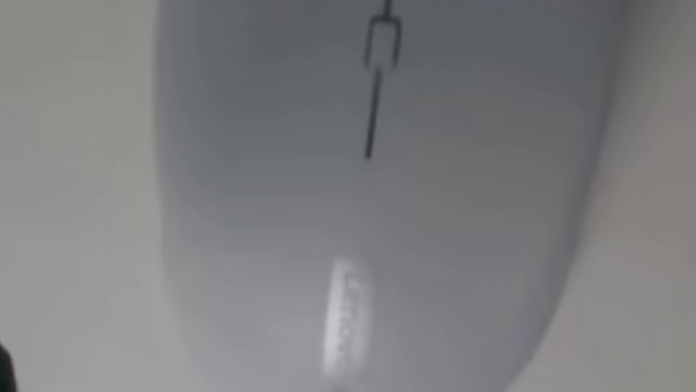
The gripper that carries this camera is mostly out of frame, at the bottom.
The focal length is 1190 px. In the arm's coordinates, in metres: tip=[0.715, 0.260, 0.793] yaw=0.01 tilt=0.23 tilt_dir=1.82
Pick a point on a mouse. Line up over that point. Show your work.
Mouse: pixel (385, 79)
Going straight down, the gripper lands at: (393, 273)
Error right in the picture ≈ -0.001 m
Error up in the picture ≈ 0.026 m
Picture right, in the arm's axes = (cos(yaw), sin(yaw)) = (cos(0.01), sin(0.01)) = (1.000, 0.010)
Picture up, in the arm's axes = (-sin(yaw), cos(yaw)) = (-0.010, 1.000)
Move = error right · picture right + error up · picture up = -0.001 · (1.000, 0.010) + 0.026 · (-0.010, 1.000) = (-0.001, 0.026) m
Target = tip + move = (0.715, 0.260) + (-0.001, 0.026) = (0.714, 0.286) m
Length of the move = √((-0.001)² + 0.026²) = 0.026 m
Already lined up (within 0.02 m)? 0.026 ≥ 0.02, so no
